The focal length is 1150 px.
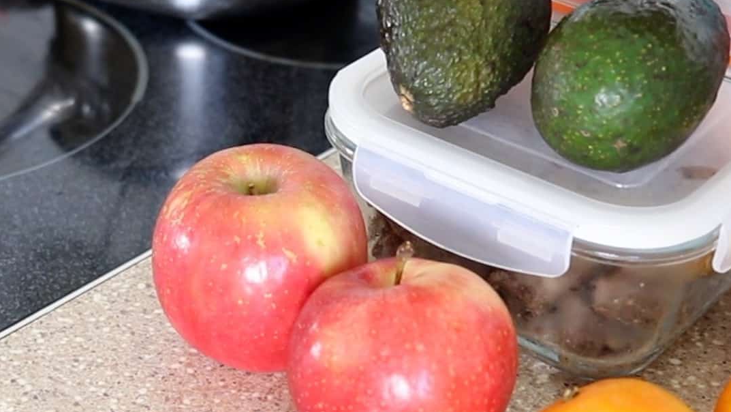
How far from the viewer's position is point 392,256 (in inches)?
23.1

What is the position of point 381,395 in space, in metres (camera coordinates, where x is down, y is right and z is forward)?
(0.08, 0.01, 0.47)

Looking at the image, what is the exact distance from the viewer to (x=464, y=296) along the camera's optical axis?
0.48 m

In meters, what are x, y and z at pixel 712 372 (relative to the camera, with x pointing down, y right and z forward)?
(0.09, 0.18, 0.59)

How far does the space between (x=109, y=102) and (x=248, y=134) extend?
125 millimetres

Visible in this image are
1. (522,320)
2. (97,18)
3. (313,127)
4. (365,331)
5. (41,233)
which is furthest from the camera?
(97,18)

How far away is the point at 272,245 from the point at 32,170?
38cm

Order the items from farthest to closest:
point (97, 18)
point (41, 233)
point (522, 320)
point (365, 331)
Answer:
point (97, 18) → point (41, 233) → point (522, 320) → point (365, 331)

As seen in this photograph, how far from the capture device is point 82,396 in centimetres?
55

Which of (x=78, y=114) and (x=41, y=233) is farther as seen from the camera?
(x=78, y=114)

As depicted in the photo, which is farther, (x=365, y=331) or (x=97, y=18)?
(x=97, y=18)

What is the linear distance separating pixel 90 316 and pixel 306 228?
0.51 ft

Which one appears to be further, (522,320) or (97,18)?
(97,18)

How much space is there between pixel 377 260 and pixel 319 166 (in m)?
0.05

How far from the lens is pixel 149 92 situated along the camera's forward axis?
37.0 inches

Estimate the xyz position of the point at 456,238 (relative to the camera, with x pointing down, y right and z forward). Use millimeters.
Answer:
(15, 43, 549)

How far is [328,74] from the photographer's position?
0.97m

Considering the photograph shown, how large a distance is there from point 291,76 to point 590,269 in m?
0.49

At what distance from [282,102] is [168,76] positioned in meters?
0.11

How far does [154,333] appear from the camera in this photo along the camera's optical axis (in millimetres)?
599

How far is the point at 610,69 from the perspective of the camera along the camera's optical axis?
19.1 inches

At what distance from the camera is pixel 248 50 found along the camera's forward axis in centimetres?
101

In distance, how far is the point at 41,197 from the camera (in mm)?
798
